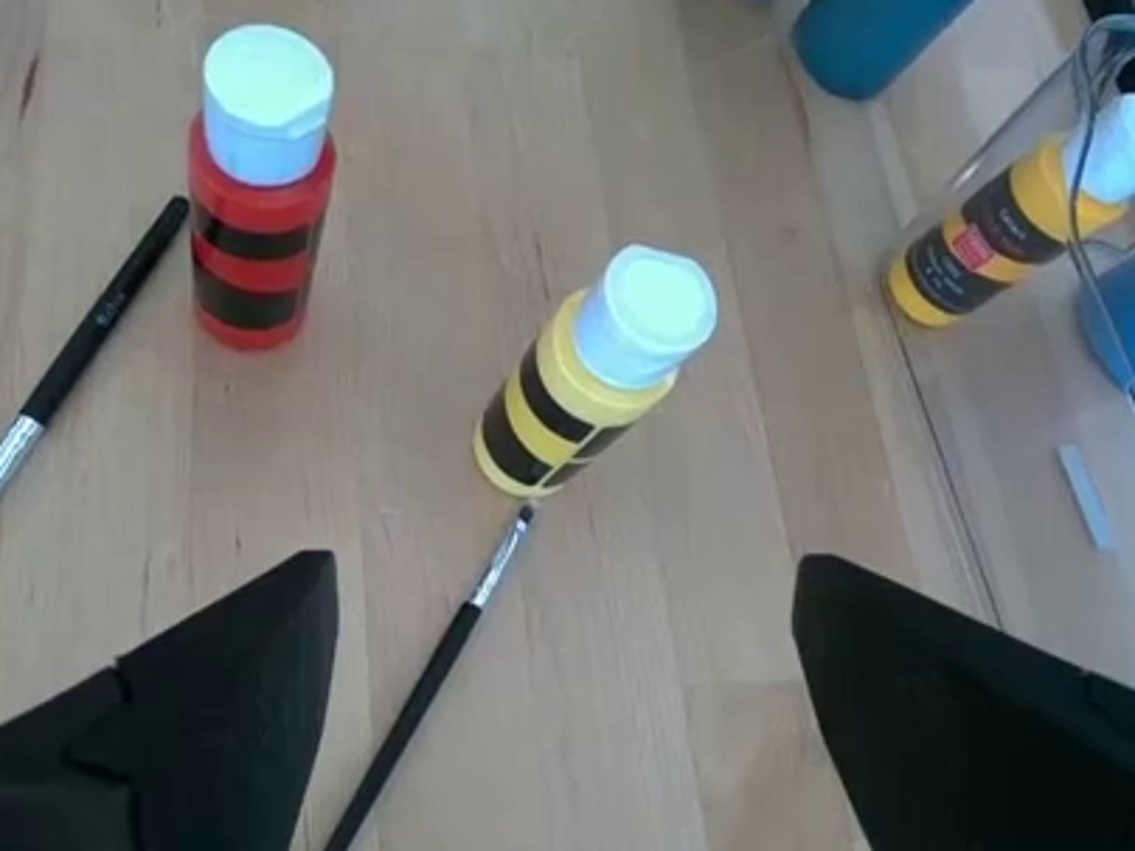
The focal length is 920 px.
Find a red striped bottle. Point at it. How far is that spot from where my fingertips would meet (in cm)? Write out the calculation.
Where the fingertips would meet: at (579, 591), depth ~ 10.9 cm
Red striped bottle: at (262, 192), depth ~ 20.6 cm
Ahead = object depth - fingertip depth = 20.6 - 10.9 = 9.7 cm
Right of the fingertips ~ -6.2 cm
Down from the fingertips ~ -7.4 cm
Straight-line distance = sqrt(ahead**2 + right**2 + down**2) = sqrt(9.7**2 + (-6.2)**2 + (-7.4)**2) = 13.7 cm
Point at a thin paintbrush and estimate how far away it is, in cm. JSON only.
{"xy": [397, 742], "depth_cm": 24.2}
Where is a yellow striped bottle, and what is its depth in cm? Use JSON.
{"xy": [591, 360], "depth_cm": 21.0}
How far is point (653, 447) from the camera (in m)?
0.30
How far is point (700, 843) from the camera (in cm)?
25.8
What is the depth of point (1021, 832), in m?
0.07
